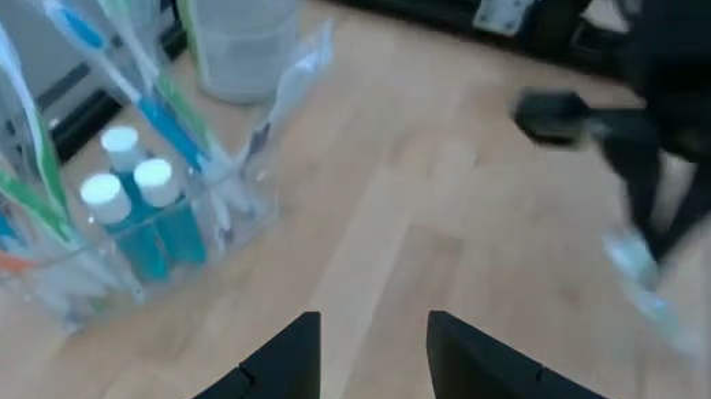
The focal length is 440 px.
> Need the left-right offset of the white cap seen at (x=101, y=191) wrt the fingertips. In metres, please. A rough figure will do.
Left: 0.14 m
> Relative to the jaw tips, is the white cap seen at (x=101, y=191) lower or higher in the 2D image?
Higher
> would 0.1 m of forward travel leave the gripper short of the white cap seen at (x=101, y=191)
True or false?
True
